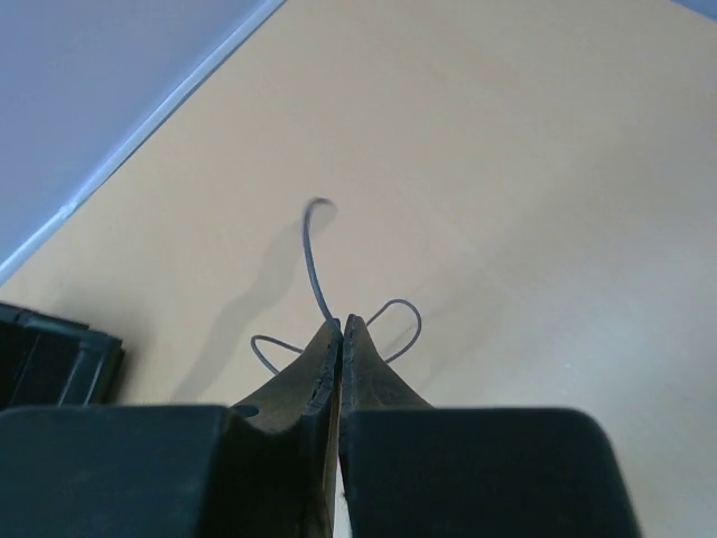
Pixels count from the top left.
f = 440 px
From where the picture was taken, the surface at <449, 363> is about 262mm away.
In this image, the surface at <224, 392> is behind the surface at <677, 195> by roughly 87mm.
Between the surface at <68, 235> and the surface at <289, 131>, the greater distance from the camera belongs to the surface at <68, 235>.
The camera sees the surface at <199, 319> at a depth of 361mm.
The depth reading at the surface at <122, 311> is 407mm.
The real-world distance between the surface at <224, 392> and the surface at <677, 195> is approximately 315mm.
